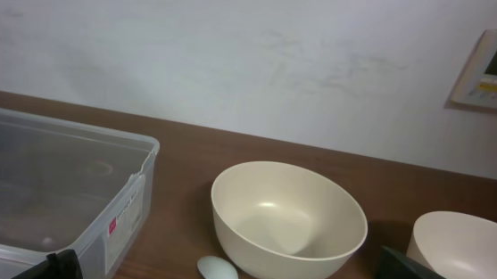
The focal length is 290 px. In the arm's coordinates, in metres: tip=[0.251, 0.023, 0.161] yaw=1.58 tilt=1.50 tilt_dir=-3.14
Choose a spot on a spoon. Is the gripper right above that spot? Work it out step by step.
Spoon: at (218, 271)
Spot straight below the gripper: below the picture
Error right in the picture ~ 0.016 m
Error up in the picture ~ 0.136 m
Picture right, in the arm's axes = (cos(yaw), sin(yaw)) = (cos(1.58), sin(1.58)) = (-0.009, 1.000)
Picture up, in the arm's axes = (-sin(yaw), cos(yaw)) = (-1.000, -0.009)
Move = error right * picture right + error up * picture up = 0.016 * (-0.009, 1.000) + 0.136 * (-1.000, -0.009) = (-0.136, 0.015) m
New position = tip + move = (0.251, 0.023) + (-0.136, 0.015) = (0.115, 0.038) m
Distance to move = sqrt((-0.136)**2 + 0.015**2) = 0.137 m
Lined up (within 0.02 m)? 0.137 >= 0.02, so no
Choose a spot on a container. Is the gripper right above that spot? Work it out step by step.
Container: at (63, 200)
Spot straight below the gripper: below the picture
Error right in the picture ~ -0.182 m
Error up in the picture ~ 0.228 m
Picture right, in the arm's axes = (cos(yaw), sin(yaw)) = (cos(1.58), sin(1.58)) = (-0.009, 1.000)
Picture up, in the arm's axes = (-sin(yaw), cos(yaw)) = (-1.000, -0.009)
Move = error right * picture right + error up * picture up = -0.182 * (-0.009, 1.000) + 0.228 * (-1.000, -0.009) = (-0.226, -0.184) m
New position = tip + move = (0.251, 0.023) + (-0.226, -0.184) = (0.025, -0.161) m
Distance to move = sqrt((-0.226)**2 + (-0.184)**2) = 0.291 m
Lined up (within 0.02 m)? 0.291 >= 0.02, so no
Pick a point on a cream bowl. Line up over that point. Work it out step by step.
Cream bowl: at (291, 224)
Spot straight below the gripper: below the picture
Error right in the picture ~ 0.112 m
Error up in the picture ~ 0.226 m
Picture right, in the arm's axes = (cos(yaw), sin(yaw)) = (cos(1.58), sin(1.58)) = (-0.009, 1.000)
Picture up, in the arm's axes = (-sin(yaw), cos(yaw)) = (-1.000, -0.009)
Move = error right * picture right + error up * picture up = 0.112 * (-0.009, 1.000) + 0.226 * (-1.000, -0.009) = (-0.227, 0.110) m
New position = tip + move = (0.251, 0.023) + (-0.227, 0.110) = (0.024, 0.133) m
Distance to move = sqrt((-0.227)**2 + 0.110**2) = 0.252 m
Lined up before the move (within 0.02 m)? 0.252 >= 0.02, so no
